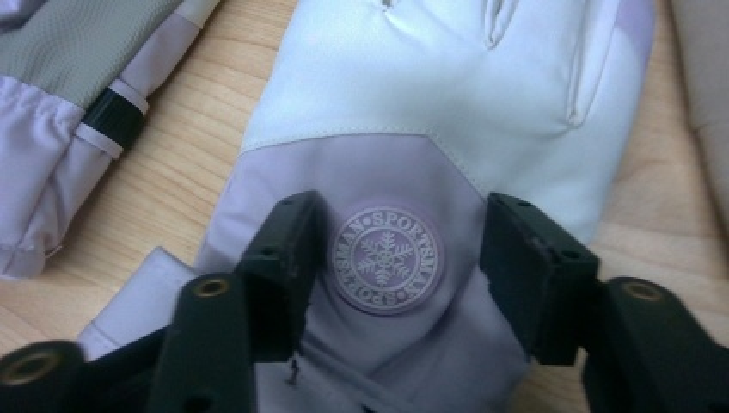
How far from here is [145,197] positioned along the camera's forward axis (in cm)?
14.7

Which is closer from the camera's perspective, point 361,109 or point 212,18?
point 361,109

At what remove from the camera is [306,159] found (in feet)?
0.311

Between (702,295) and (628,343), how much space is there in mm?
81

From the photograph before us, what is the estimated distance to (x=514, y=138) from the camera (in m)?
0.088

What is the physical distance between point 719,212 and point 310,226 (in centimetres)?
12.5

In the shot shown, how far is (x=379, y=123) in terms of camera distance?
0.095 m

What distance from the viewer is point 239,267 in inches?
2.72

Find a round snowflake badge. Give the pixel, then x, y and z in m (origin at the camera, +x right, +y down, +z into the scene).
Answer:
(387, 258), at (0.006, 0.013, 0.093)

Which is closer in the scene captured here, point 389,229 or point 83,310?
point 389,229

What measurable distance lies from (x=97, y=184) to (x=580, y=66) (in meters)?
0.174

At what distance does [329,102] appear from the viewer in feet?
0.312

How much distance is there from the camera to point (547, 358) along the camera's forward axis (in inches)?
2.87

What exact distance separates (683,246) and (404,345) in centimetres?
9.2

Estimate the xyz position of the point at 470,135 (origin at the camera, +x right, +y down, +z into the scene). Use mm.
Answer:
(26, -18, 93)

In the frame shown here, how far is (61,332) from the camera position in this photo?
0.434ft

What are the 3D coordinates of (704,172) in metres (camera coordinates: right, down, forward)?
(0.110, -0.011, 0.120)

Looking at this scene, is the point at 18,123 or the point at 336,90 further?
the point at 18,123
